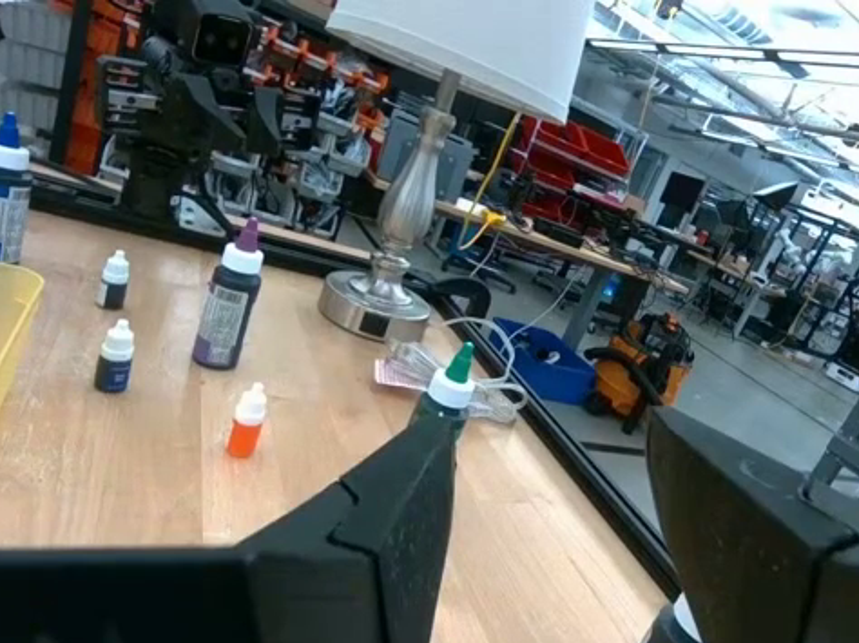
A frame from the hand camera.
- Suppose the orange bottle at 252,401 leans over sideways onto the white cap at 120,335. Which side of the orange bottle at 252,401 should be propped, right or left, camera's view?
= left
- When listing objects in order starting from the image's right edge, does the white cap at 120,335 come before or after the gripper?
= after
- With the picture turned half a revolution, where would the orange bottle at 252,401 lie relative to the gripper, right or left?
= right
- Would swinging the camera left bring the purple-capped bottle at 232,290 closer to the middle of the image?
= yes
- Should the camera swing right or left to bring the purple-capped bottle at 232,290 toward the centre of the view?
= left
